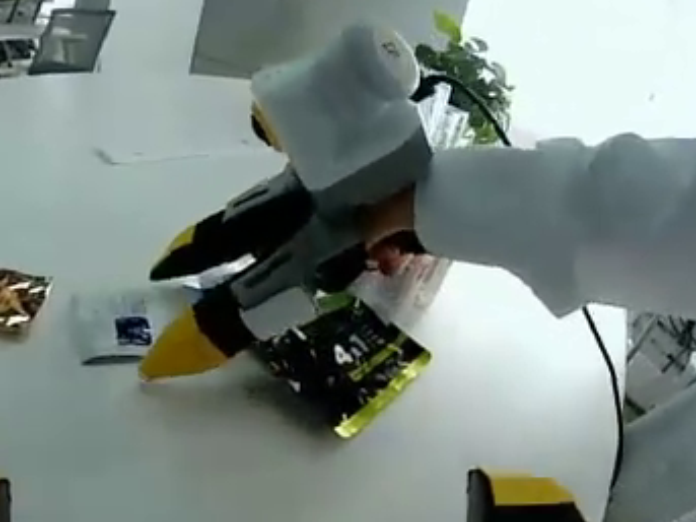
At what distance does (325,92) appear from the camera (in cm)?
16.8

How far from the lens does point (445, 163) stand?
0.655 ft

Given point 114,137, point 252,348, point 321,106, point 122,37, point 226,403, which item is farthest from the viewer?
point 122,37

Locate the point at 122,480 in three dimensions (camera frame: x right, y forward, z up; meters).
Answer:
(-0.096, 0.154, -0.099)

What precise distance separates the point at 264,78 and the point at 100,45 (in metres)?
2.042

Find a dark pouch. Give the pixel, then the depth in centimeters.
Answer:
(343, 366), 27.0 centimeters

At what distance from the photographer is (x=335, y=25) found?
106.81 inches

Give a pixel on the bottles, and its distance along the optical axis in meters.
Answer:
[425,267], 0.315 meters

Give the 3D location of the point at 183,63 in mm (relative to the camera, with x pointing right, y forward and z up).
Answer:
(-1113, 2714, 1453)

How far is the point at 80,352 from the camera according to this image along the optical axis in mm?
202

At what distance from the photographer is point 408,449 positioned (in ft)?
0.773

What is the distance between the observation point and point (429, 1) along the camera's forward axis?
2358 mm

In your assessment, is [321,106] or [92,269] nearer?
[321,106]

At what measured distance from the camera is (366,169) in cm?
18.5

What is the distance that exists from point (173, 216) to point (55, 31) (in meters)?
2.086

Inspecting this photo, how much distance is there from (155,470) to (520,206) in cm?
20.3

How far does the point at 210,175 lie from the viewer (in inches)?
18.53

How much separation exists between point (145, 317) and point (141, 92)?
0.684m

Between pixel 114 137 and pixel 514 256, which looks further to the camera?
pixel 114 137
